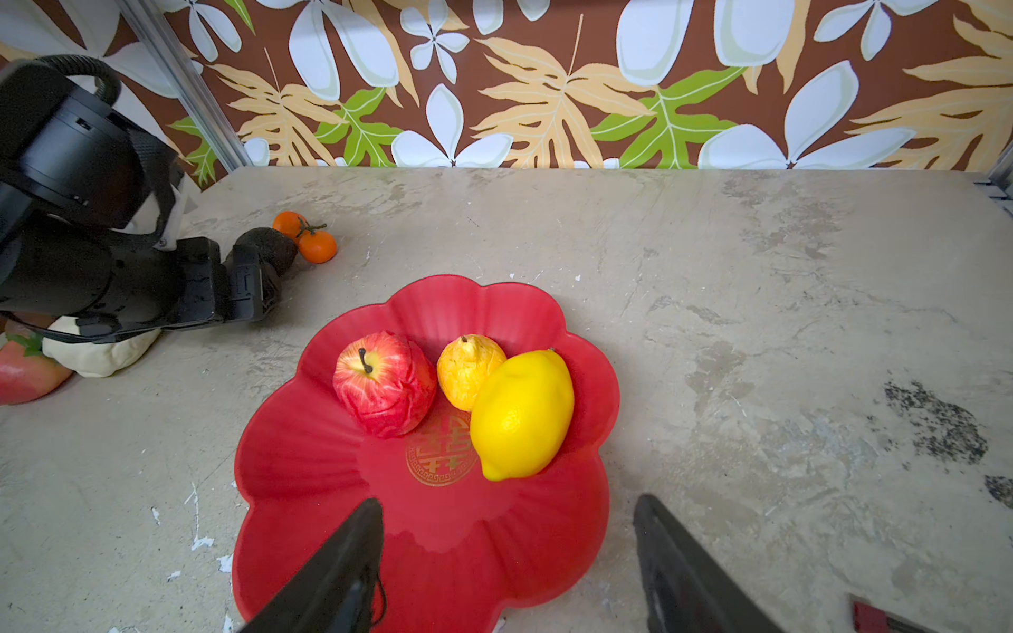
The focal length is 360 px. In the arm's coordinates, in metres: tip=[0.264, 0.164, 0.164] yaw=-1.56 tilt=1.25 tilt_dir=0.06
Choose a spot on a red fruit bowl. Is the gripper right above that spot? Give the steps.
Red fruit bowl: pixel (306, 455)
Going straight down, the gripper lands at: (533, 593)
Gap right in the picture ≈ -0.163 m
Gap up in the picture ≈ 0.085 m
Picture right, in the arm's axes = (cos(yaw), sin(yaw)) = (cos(-1.56), sin(-1.56)) = (0.011, -1.000)
Picture up, in the arm's axes = (-sin(yaw), cos(yaw)) = (1.000, 0.011)
Move = gap right × picture right + gap up × picture up = -0.163 × (0.011, -1.000) + 0.085 × (1.000, 0.011) = (0.083, 0.164) m
Goal = tip + move = (0.264, 0.164) + (0.083, 0.164) = (0.347, 0.328) m
Distance to move = √(0.083² + 0.164²) = 0.184 m
Lined up (within 0.02 m)? 0.184 ≥ 0.02, so no
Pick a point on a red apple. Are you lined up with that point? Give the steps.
Red apple: pixel (384, 392)
Going straight down, the gripper lands at: (533, 593)
Gap right in the picture ≈ -0.093 m
Gap up in the picture ≈ 0.105 m
Picture right, in the arm's axes = (cos(yaw), sin(yaw)) = (cos(-1.56), sin(-1.56)) = (0.011, -1.000)
Picture up, in the arm's axes = (-sin(yaw), cos(yaw)) = (1.000, 0.011)
Move = gap right × picture right + gap up × picture up = -0.093 × (0.011, -1.000) + 0.105 × (1.000, 0.011) = (0.104, 0.094) m
Goal = tip + move = (0.264, 0.164) + (0.104, 0.094) = (0.368, 0.258) m
Distance to move = √(0.104² + 0.094²) = 0.140 m
Lined up (within 0.02 m)? 0.140 ≥ 0.02, so no
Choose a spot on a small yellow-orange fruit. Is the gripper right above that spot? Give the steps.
Small yellow-orange fruit: pixel (468, 370)
Going straight down, the gripper lands at: (533, 593)
Gap right in the picture ≈ -0.040 m
Gap up in the picture ≈ 0.127 m
Picture right, in the arm's axes = (cos(yaw), sin(yaw)) = (cos(-1.56), sin(-1.56)) = (0.011, -1.000)
Picture up, in the arm's axes = (-sin(yaw), cos(yaw)) = (1.000, 0.011)
Move = gap right × picture right + gap up × picture up = -0.040 × (0.011, -1.000) + 0.127 × (1.000, 0.011) = (0.127, 0.041) m
Goal = tip + move = (0.264, 0.164) + (0.127, 0.041) = (0.391, 0.205) m
Distance to move = √(0.127² + 0.041²) = 0.133 m
Lined up (within 0.02 m)? 0.133 ≥ 0.02, so no
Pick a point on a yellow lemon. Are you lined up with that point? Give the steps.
Yellow lemon: pixel (521, 413)
Going straight down, the gripper lands at: (533, 593)
Gap right in the picture ≈ -0.001 m
Gap up in the picture ≈ 0.082 m
Picture right, in the arm's axes = (cos(yaw), sin(yaw)) = (cos(-1.56), sin(-1.56)) = (0.011, -1.000)
Picture up, in the arm's axes = (-sin(yaw), cos(yaw)) = (1.000, 0.011)
Move = gap right × picture right + gap up × picture up = -0.001 × (0.011, -1.000) + 0.082 × (1.000, 0.011) = (0.082, 0.002) m
Goal = tip + move = (0.264, 0.164) + (0.082, 0.002) = (0.346, 0.166) m
Distance to move = √(0.082² + 0.002²) = 0.082 m
Lined up (within 0.02 m)? 0.082 ≥ 0.02, so no
